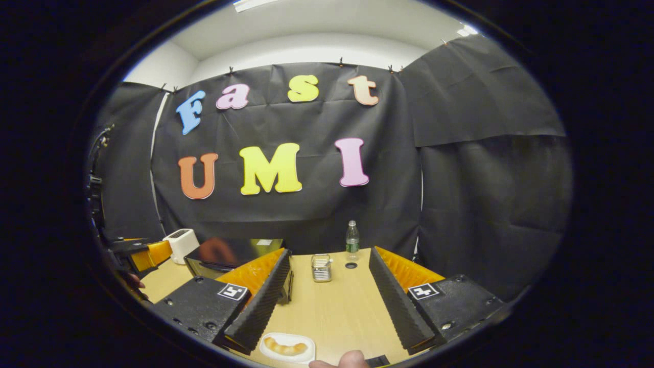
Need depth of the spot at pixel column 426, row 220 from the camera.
Maybe 88.7 cm.
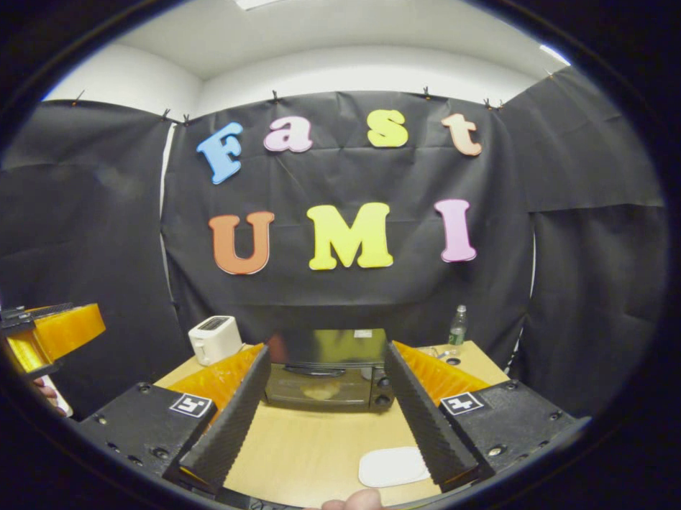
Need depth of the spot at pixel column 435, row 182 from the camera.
Maybe 93.0 cm.
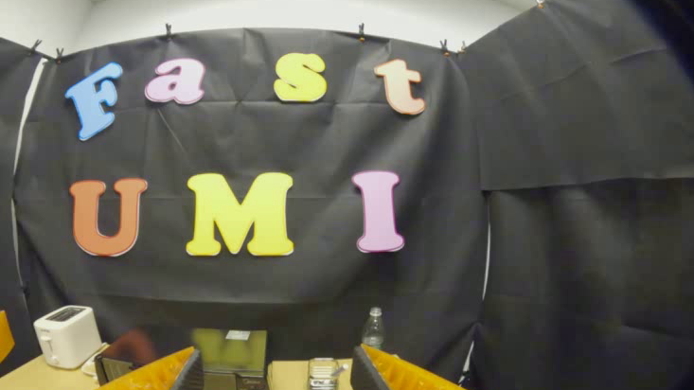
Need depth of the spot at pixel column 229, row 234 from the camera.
Maybe 92.7 cm.
